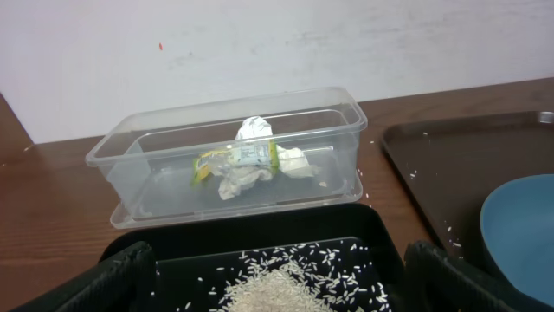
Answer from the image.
Input: Tell me which way, left or right, the TCP should go for the light-blue bowl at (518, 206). Answer in a sentence.
Output: Measured against the claw, the light-blue bowl lies right.
Input: if the hand moves 7 cm straight ahead, does it still fall short of the light-blue bowl
Answer yes or no.
Output: yes
